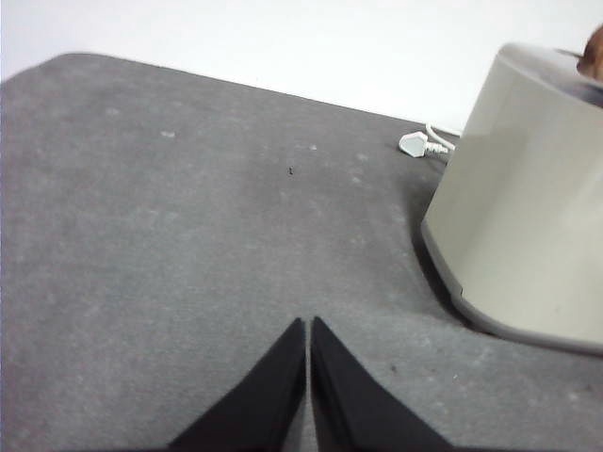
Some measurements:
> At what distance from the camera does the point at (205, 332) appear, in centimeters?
Approximately 26.7 cm.
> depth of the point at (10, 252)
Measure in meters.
Approximately 0.286 m.
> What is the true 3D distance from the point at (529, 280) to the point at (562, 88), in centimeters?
Approximately 11.9 cm.
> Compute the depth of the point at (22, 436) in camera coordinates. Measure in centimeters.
Approximately 19.4 cm.
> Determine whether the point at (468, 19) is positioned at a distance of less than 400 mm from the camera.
No.
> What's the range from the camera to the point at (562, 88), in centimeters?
Approximately 24.0 cm.
